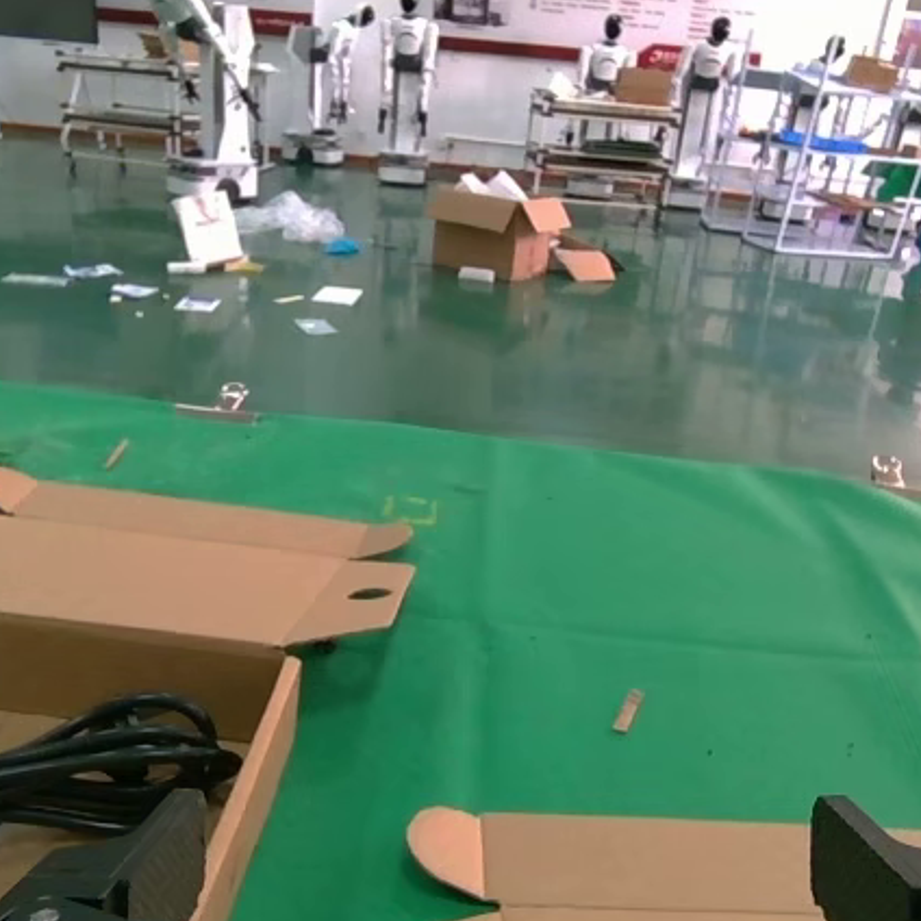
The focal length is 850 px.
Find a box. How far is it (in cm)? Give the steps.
Location: (494, 233)
Edge pixels: (435, 229), (549, 241)
Span in the image = √((549 − 435)² + (241 − 229)²) = 115 px
Physical span ≈ 57.4 cm
Distance from the camera = focal length × physical span ÷ span in the image = 850 × 57.4 ÷ 115 = 424.3 cm
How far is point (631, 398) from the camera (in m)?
3.066
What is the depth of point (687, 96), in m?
5.974
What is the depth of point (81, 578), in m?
0.454
